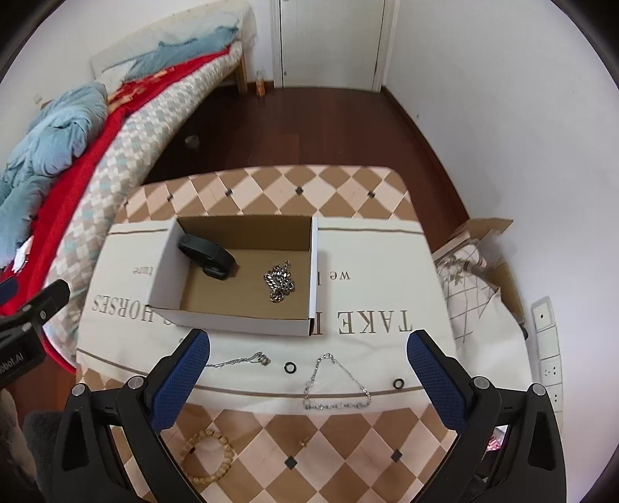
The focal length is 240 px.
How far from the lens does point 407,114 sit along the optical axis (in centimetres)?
131.5

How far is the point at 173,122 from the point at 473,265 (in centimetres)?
107.3

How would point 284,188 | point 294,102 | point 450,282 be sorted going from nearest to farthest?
point 284,188 → point 450,282 → point 294,102

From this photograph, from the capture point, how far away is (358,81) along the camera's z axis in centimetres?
159.7

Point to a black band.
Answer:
[207,255]

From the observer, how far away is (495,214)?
0.682 m

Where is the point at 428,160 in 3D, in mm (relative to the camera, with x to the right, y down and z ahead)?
(690, -589, 1153)

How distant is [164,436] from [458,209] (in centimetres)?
123.1

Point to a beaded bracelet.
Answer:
(207,455)

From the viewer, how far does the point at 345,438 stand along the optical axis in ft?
0.690

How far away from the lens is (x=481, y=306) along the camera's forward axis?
0.540 metres

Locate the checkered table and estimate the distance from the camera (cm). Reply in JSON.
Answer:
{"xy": [348, 445], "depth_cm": 20.6}

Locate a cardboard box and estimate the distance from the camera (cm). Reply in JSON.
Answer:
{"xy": [314, 267], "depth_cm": 23.5}

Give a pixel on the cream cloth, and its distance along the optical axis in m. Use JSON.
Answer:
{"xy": [368, 271], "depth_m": 0.311}

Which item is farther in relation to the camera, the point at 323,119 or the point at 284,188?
the point at 323,119

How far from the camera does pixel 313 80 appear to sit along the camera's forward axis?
1606 mm

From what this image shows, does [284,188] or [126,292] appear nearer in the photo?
[126,292]

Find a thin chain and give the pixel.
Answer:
(238, 361)

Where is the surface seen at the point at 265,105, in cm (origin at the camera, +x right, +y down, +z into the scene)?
(-30.8, -115.4, 145.0)

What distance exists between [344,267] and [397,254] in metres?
0.082

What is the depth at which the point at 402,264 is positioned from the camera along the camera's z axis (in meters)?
0.318

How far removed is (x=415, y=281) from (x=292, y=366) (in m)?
0.197

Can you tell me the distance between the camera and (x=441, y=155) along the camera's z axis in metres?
1.025
